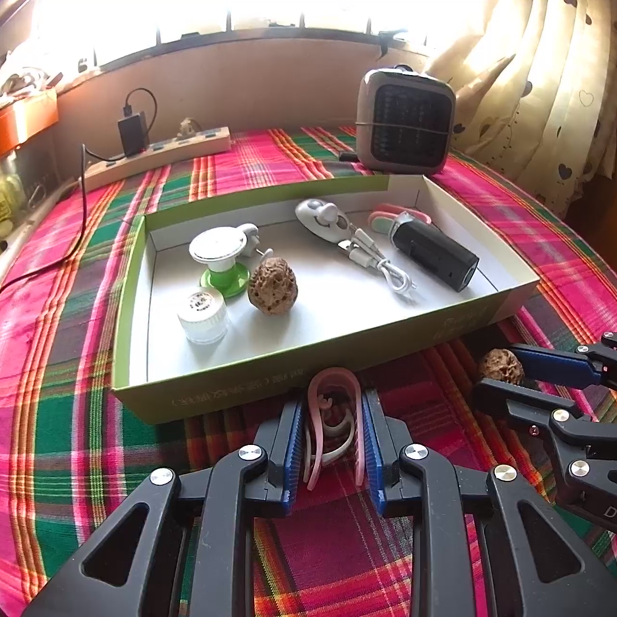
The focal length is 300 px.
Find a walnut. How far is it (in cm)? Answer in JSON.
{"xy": [273, 292], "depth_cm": 14.6}
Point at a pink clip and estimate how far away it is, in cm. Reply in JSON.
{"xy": [331, 380], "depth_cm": 12.0}
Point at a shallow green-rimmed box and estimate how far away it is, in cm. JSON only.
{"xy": [348, 320], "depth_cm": 16.7}
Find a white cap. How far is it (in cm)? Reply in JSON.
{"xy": [201, 313], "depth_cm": 13.8}
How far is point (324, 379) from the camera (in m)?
0.119
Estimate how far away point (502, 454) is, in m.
0.120
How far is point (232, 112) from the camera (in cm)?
44.0
